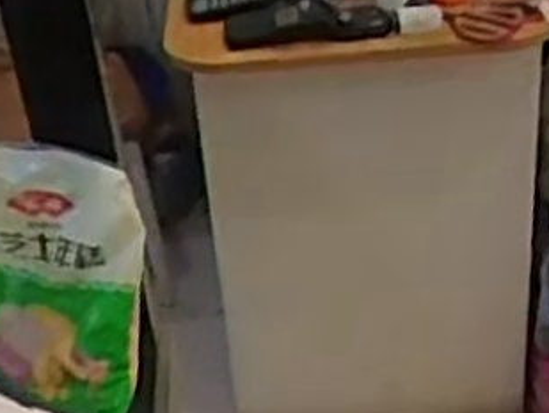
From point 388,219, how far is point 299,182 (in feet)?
0.47

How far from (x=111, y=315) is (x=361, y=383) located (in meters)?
1.04

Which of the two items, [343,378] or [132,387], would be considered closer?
[132,387]

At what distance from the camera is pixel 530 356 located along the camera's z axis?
1.88 m

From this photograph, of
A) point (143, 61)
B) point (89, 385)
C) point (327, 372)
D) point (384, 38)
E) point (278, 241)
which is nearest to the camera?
point (89, 385)

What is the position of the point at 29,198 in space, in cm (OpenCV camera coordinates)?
(-18.9, -0.6, 96.3)

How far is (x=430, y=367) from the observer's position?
191.0cm

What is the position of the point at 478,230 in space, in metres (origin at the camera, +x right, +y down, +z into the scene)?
(0.292, 0.035, 1.777)

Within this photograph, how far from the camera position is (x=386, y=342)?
6.167ft

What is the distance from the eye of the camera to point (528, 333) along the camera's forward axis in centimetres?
186.3

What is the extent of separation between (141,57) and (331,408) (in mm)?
828

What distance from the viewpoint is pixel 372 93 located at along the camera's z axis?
1607 mm

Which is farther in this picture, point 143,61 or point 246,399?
point 143,61

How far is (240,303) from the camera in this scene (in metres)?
1.89

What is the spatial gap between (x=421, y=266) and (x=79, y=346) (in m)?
0.93

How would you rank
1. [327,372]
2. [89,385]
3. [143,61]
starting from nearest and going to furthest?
1. [89,385]
2. [327,372]
3. [143,61]

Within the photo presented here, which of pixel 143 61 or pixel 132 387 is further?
pixel 143 61

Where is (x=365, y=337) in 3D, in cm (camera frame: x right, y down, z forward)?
(13.8, 19.9, 188.8)

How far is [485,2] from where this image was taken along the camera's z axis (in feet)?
5.20

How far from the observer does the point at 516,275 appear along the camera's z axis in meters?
1.82

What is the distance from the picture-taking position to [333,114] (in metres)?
1.62

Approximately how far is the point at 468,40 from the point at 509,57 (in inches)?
2.19

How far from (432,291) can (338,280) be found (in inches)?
5.53
